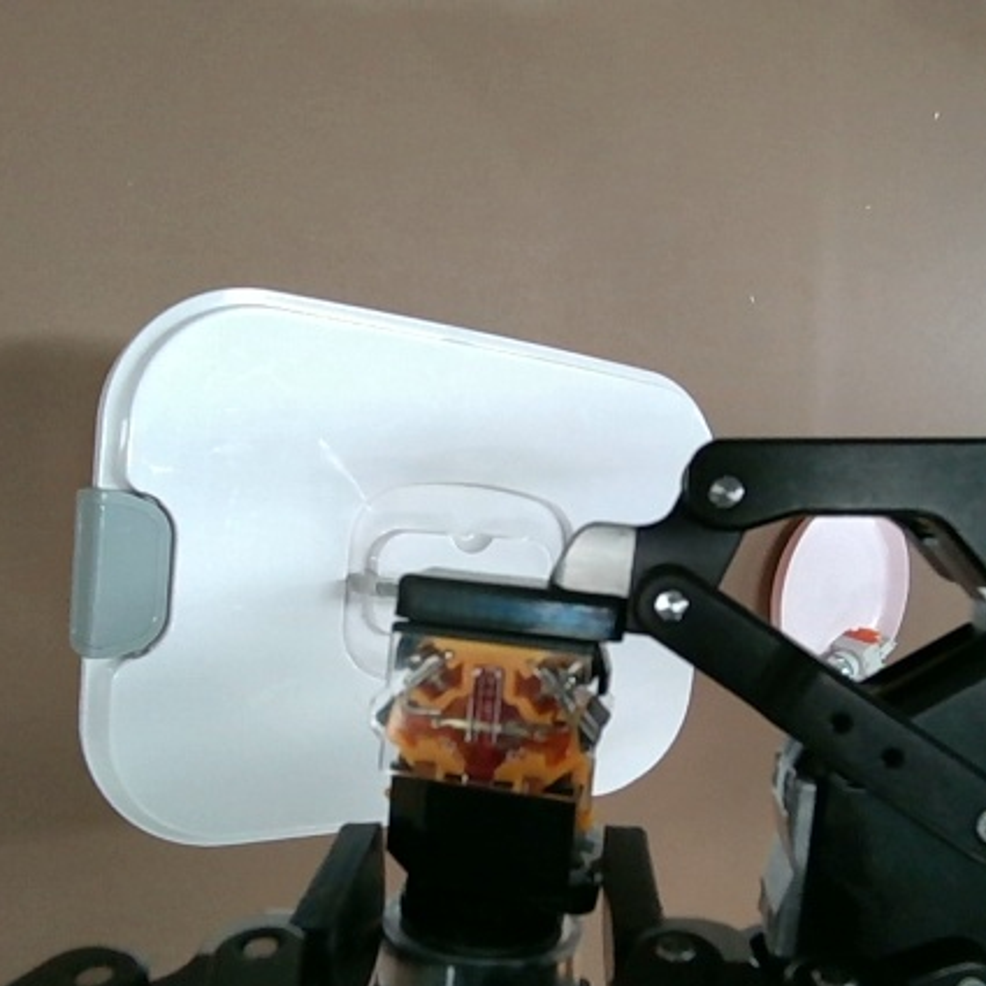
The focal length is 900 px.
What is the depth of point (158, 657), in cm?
35.7
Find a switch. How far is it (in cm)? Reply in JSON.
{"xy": [488, 720], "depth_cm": 13.1}
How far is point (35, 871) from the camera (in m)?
0.484
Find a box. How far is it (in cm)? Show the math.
Location: (261, 581)
Edge pixels: (322, 834), (424, 322)
Span in the image = sqrt((424 - 322)^2 + (834 - 322)^2) = 522 px
Real span: about 23.7 cm
Depth = focal length * real span / span in the image = 900 * 23.7 / 522 = 40.9 cm
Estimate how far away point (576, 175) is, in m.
0.610
